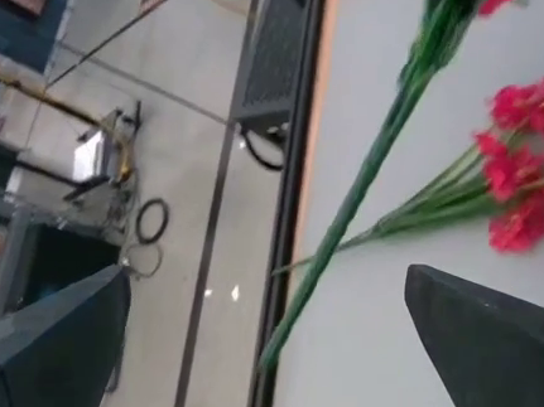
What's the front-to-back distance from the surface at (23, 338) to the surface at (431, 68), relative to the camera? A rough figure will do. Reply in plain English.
The offset in depth of the surface at (431, 68) relative to the surface at (23, 338) is 93 mm.
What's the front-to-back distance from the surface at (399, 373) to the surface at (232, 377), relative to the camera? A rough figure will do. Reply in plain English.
The offset in depth of the surface at (232, 377) relative to the surface at (399, 373) is 1213 mm.
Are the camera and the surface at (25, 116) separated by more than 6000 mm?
No
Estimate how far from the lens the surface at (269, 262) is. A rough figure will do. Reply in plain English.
The depth of the surface at (269, 262) is 472 mm.
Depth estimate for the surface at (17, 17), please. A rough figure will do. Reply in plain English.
The depth of the surface at (17, 17) is 4435 mm.
